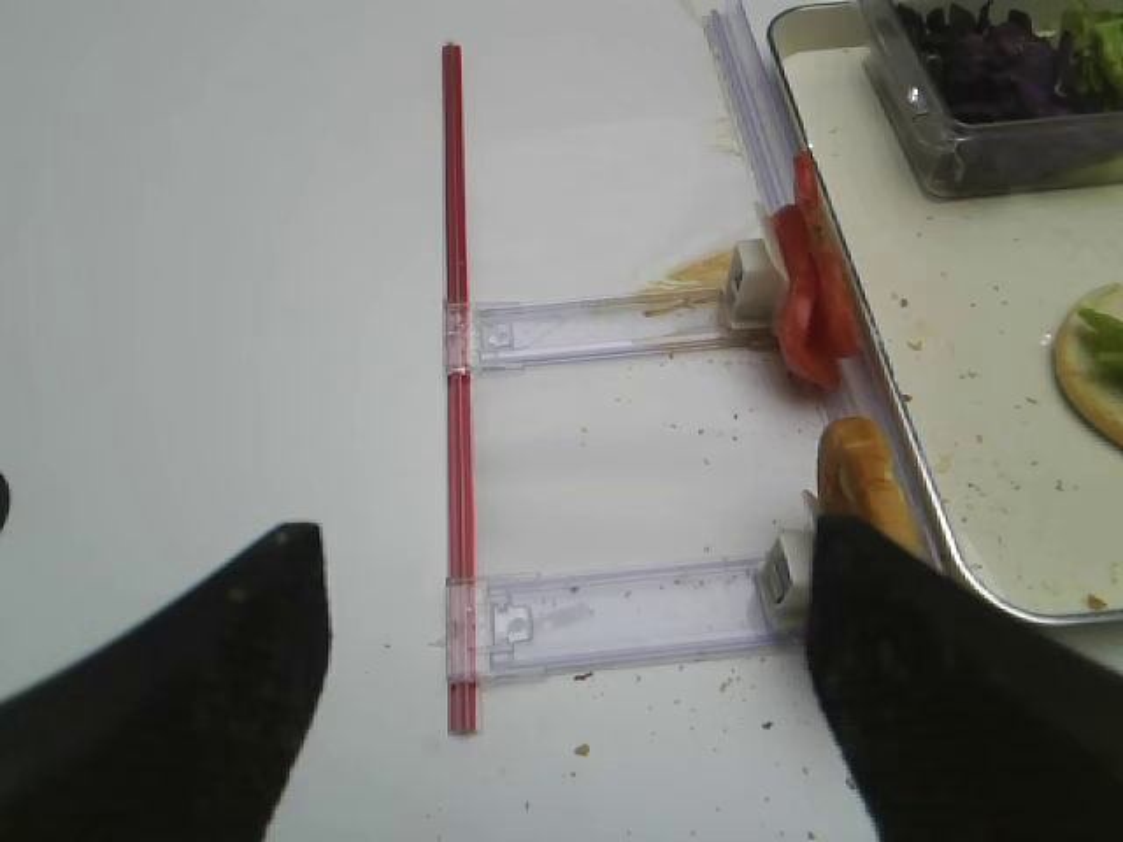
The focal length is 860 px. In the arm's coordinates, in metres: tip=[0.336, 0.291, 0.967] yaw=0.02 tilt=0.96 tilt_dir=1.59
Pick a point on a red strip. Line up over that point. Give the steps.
Red strip: at (455, 349)
Where the gripper would land: (564, 806)
Error right in the picture: about -0.050 m
Error up in the picture: about 0.195 m
Picture right, in the arm's axes = (cos(yaw), sin(yaw)) = (cos(0.02), sin(0.02)) = (1.000, 0.020)
Picture up, in the arm's axes = (-sin(yaw), cos(yaw)) = (-0.020, 1.000)
Move = error right * picture right + error up * picture up = -0.050 * (1.000, 0.020) + 0.195 * (-0.020, 1.000) = (-0.054, 0.194) m
New position = tip + move = (0.336, 0.291) + (-0.054, 0.194) = (0.282, 0.485) m
Distance to move = sqrt((-0.054)^2 + 0.194^2) = 0.201 m
Already lined up (within 0.02 m)? 0.201 >= 0.02, so no
